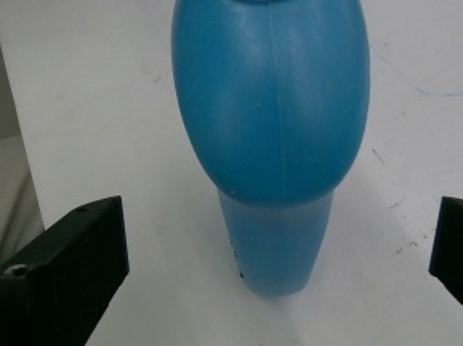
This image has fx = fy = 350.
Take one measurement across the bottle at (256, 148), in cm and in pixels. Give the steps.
Physical size: about 4.2 cm
Opposite edges: (193, 148), (359, 148)
Apparent size = 359 - 193 = 166 px
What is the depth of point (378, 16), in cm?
31.9
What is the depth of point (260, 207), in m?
0.092
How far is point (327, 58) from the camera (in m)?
0.079
